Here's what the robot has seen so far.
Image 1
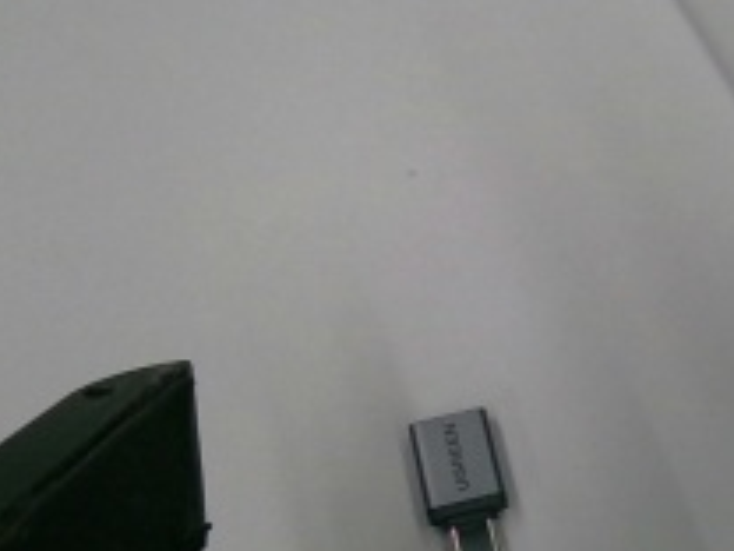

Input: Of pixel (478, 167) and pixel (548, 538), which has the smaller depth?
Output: Pixel (548, 538).
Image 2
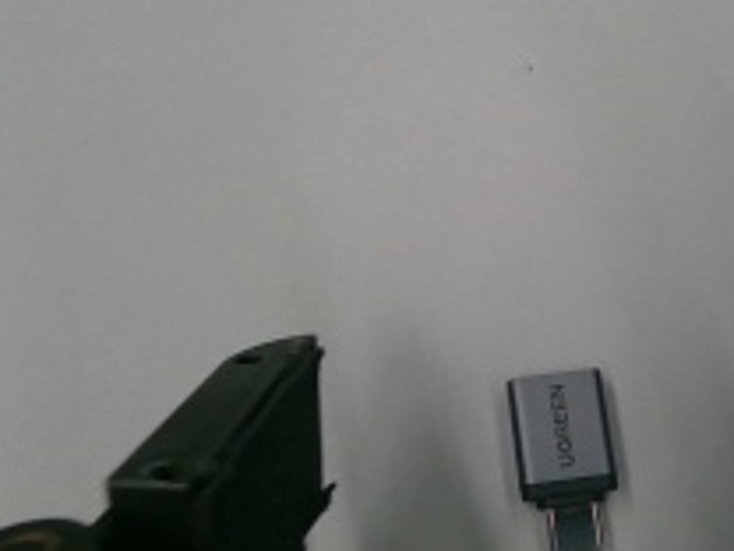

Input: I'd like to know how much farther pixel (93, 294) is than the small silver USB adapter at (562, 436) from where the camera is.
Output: 3.0 centimetres.
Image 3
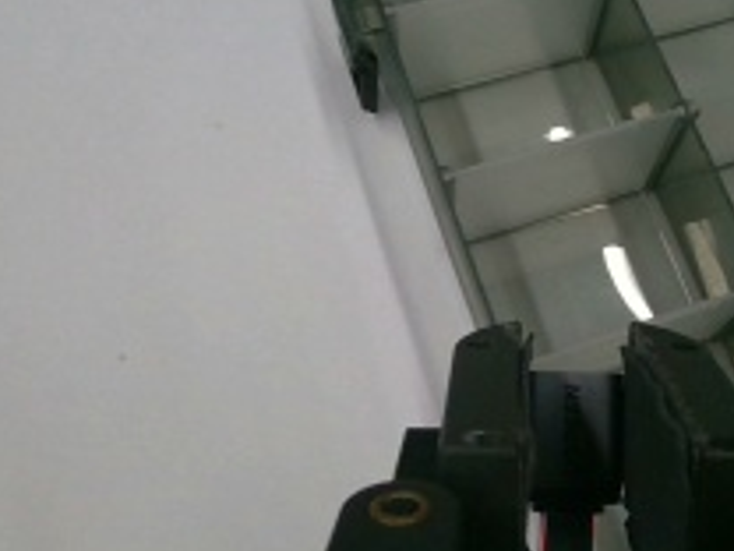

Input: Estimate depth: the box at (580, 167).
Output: 19.4 centimetres.
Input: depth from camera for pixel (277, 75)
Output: 24.7 centimetres.
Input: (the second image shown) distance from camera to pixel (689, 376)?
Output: 11.4 centimetres.
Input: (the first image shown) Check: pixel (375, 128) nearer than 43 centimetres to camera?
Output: Yes.
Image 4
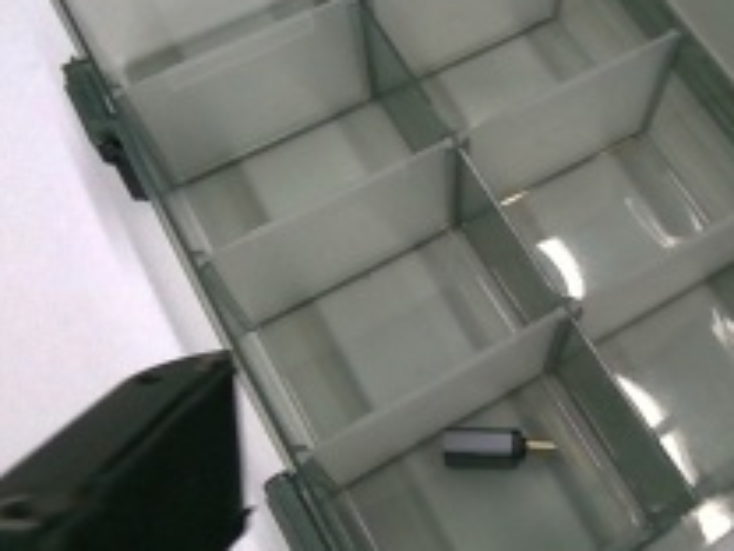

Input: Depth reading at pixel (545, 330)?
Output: 16.1 centimetres.
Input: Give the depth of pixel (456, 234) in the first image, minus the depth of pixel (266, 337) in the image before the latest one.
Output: -5.5 centimetres.
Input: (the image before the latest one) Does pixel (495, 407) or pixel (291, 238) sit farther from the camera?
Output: Pixel (291, 238).
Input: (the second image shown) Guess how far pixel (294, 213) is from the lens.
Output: 13.7 centimetres.
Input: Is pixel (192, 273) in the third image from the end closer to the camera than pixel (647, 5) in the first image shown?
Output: Yes.
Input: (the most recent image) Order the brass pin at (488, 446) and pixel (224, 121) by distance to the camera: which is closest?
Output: The brass pin at (488, 446).
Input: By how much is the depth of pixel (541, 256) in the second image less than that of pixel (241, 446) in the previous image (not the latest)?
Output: 8.0 centimetres.
